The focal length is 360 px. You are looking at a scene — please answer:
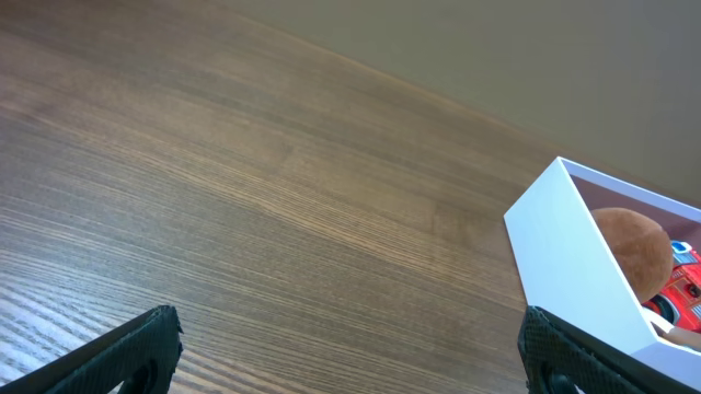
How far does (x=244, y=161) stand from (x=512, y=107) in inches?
18.78

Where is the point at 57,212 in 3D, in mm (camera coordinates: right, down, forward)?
(-205, 10, 245)

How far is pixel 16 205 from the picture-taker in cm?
23.9

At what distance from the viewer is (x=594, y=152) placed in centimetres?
63.0

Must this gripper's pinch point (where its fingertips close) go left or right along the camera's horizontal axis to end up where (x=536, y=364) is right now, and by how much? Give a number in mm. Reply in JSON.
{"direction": "right", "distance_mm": 46}

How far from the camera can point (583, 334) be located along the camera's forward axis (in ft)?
0.245

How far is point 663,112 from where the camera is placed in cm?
56.8

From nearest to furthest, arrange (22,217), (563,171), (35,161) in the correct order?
(22,217), (35,161), (563,171)

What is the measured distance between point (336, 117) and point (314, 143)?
7.1 cm

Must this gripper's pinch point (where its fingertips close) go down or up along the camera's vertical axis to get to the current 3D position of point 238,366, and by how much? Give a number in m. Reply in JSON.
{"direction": "down", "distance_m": 0.068}

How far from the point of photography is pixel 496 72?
575 millimetres

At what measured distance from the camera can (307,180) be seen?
35.0cm

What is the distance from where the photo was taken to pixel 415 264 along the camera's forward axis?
0.317 m

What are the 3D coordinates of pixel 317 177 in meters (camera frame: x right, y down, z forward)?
(-0.035, -0.020, 0.356)

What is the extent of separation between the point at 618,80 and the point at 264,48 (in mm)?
547

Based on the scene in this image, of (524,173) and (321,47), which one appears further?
(321,47)

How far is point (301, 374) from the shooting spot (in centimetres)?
22.2

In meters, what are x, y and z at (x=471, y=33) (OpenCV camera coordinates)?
(0.185, -0.254, 0.545)

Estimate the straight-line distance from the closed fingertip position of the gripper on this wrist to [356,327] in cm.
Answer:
17.2

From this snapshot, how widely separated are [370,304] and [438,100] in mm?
417

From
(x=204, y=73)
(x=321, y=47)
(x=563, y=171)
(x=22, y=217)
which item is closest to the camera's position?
(x=22, y=217)

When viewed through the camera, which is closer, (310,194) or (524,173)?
(310,194)

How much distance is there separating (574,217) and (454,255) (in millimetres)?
108

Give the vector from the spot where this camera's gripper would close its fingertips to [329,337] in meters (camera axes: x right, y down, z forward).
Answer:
(-0.015, 0.063, 0.150)

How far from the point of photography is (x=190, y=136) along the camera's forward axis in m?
0.339

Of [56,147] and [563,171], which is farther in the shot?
[563,171]

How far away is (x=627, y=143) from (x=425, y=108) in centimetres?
37.2
